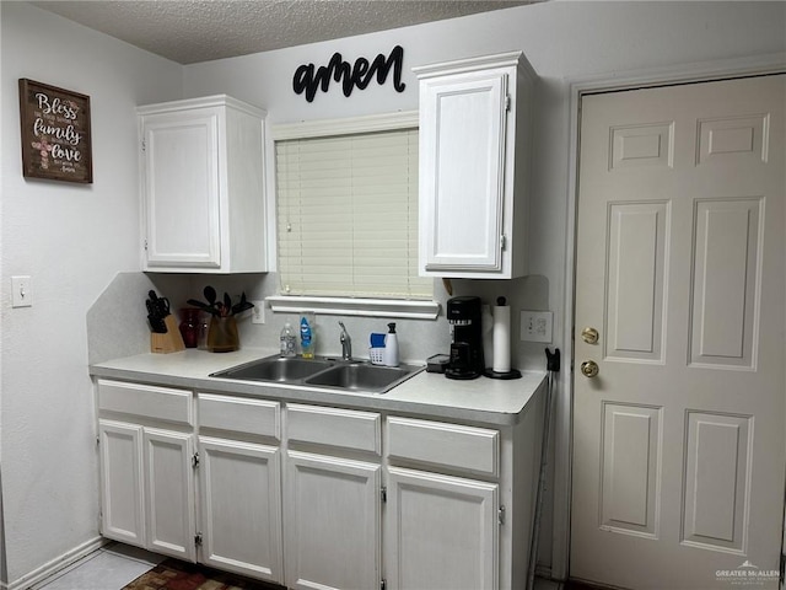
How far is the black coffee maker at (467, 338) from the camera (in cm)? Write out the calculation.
Opposite edges: (466, 296), (464, 378)
True size ≈ 34.7 cm
Apparent size = sqrt((466 - 464)^2 + (378 - 296)^2) = 82 px
Focal length ≈ 540 px
Depth = focal length * true size / apparent size = 540 * 34.7 / 82 = 228.5 cm
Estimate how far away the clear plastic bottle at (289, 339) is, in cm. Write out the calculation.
Opposite edges: (288, 322), (289, 356)
True size ≈ 17.2 cm
Apparent size = sqrt((289 - 288)^2 + (356 - 322)^2) = 34 px
Depth = focal length * true size / apparent size = 540 * 17.2 / 34 = 273.2 cm
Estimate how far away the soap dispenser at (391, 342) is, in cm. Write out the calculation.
Opposite edges: (391, 322), (391, 366)
True size ≈ 20.6 cm
Apparent size = 366 - 322 = 44 px
Depth = focal length * true size / apparent size = 540 * 20.6 / 44 = 252.8 cm
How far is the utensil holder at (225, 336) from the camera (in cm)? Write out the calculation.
Opposite edges: (223, 316), (223, 353)
True size ≈ 19.4 cm
Apparent size = 353 - 316 = 37 px
Depth = focal length * true size / apparent size = 540 * 19.4 / 37 = 283.1 cm
